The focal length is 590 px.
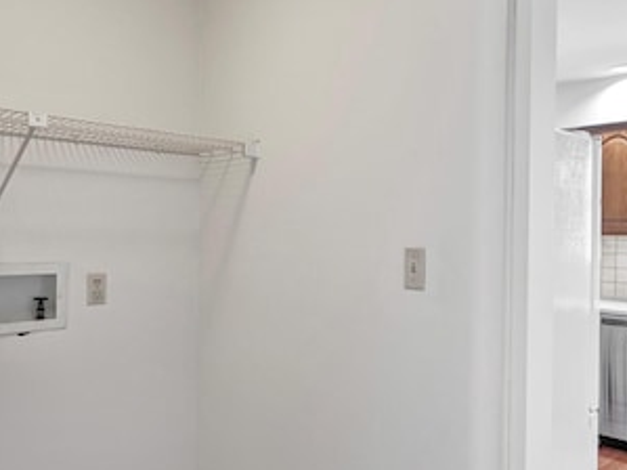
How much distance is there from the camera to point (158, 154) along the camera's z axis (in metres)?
2.29

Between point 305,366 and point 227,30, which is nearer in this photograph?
point 305,366

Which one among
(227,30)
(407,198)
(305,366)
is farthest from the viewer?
(227,30)

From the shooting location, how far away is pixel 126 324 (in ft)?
7.33

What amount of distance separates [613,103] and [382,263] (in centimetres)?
312

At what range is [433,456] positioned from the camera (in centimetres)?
152

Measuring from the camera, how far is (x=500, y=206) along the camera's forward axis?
54.0 inches

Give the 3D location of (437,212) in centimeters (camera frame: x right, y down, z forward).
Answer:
(32, -6, 152)

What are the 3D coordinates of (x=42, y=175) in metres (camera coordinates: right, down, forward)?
(-0.91, -0.20, 2.04)

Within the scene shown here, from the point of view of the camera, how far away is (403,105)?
1611 millimetres

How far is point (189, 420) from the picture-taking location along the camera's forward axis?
2398mm

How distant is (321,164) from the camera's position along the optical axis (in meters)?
1.86

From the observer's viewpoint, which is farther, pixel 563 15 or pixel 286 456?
pixel 563 15

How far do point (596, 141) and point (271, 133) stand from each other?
46.9 inches

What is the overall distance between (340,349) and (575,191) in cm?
99

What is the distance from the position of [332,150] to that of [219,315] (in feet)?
2.80

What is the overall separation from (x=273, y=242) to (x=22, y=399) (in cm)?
98

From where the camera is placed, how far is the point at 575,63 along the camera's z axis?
3.75 meters

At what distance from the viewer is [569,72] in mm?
3960

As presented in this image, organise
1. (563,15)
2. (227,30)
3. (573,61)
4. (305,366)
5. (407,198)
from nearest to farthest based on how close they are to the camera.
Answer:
1. (407,198)
2. (305,366)
3. (227,30)
4. (563,15)
5. (573,61)

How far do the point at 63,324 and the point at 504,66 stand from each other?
1.65 meters

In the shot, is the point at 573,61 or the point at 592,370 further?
the point at 573,61

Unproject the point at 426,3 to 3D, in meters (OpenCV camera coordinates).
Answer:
(0.30, -0.61, 1.54)
